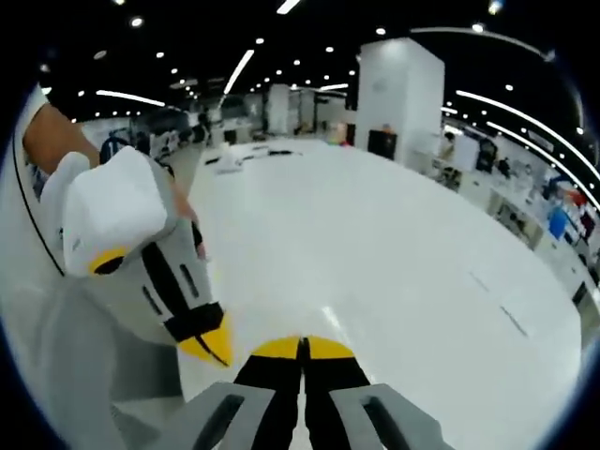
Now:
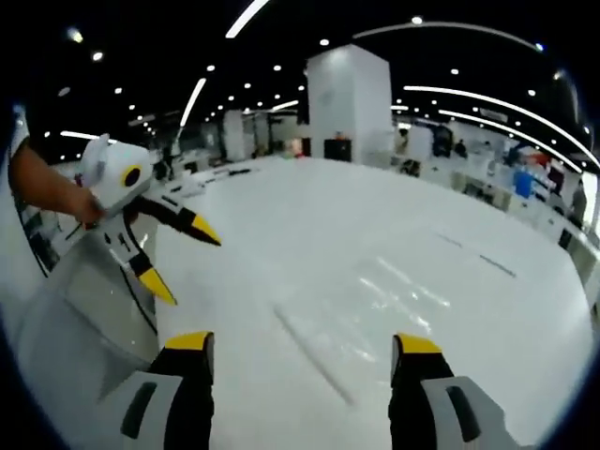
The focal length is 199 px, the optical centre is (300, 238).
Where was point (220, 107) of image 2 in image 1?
[267, 79]
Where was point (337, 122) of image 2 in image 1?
[385, 114]
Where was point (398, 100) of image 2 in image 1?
[449, 103]
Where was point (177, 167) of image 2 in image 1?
[216, 133]
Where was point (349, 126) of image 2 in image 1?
[397, 120]
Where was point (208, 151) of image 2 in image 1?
[250, 120]
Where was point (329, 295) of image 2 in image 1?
[351, 324]
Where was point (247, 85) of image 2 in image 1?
[296, 62]
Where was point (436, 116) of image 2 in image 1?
[483, 127]
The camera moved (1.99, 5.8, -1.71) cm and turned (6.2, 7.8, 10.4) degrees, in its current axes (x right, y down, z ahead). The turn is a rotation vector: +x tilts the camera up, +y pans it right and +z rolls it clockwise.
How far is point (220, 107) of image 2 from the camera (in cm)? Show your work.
In image 1: (267, 79)
Lens distortion: too large to triangulate
Depth: about 382.1 cm
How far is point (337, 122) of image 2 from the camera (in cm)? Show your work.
In image 1: (385, 114)
Lens distortion: too large to triangulate
Depth: about 236.3 cm
